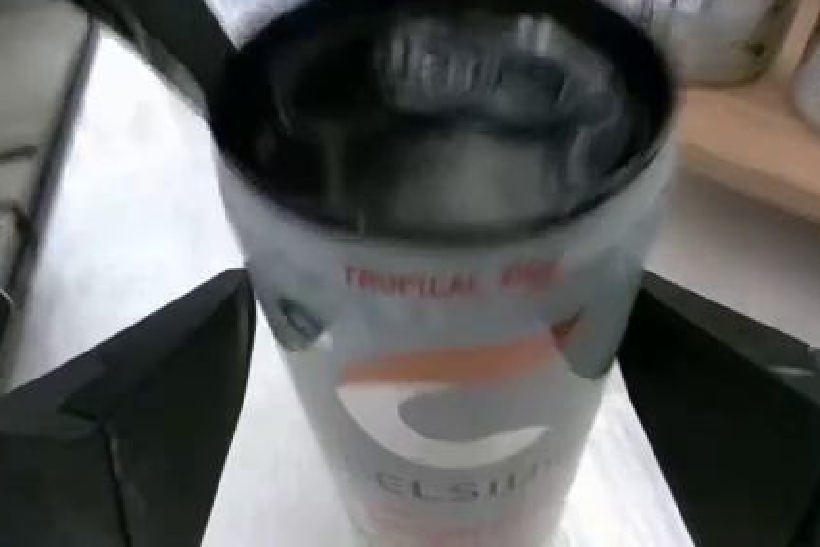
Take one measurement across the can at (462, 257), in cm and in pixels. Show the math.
Real span ≈ 4.9 cm
Endpoints: (245, 257), (645, 257)
Span in pixels = 645 - 245 = 400 px
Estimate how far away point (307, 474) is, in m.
0.191
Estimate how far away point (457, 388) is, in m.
0.076
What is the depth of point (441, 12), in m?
0.090
